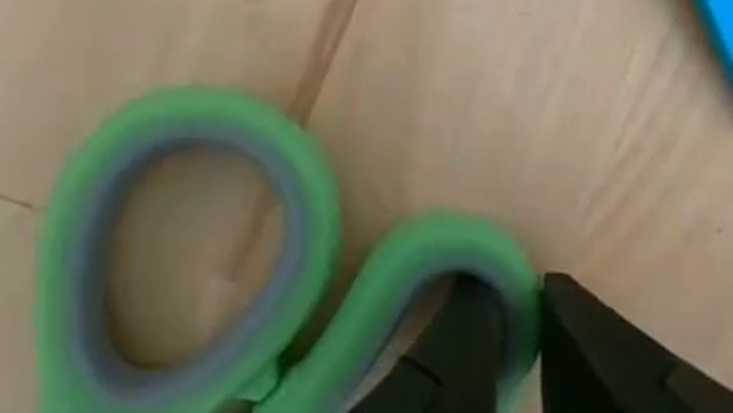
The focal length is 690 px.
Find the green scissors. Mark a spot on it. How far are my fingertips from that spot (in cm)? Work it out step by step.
Where the fingertips would meet: pixel (513, 299), depth ≈ 10.9 cm
Green scissors: pixel (113, 401), depth ≈ 9.9 cm
Ahead = object depth - fingertip depth = 9.9 - 10.9 = -1.0 cm
Right of the fingertips ≈ -5.9 cm
Down from the fingertips ≈ 1.3 cm
Distance = √(ahead² + right² + down²) = √((-1.0)² + (-5.9)² + 1.3²) = 6.1 cm
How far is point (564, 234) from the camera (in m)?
0.110
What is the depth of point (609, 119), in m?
0.109
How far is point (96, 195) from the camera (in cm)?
9.5
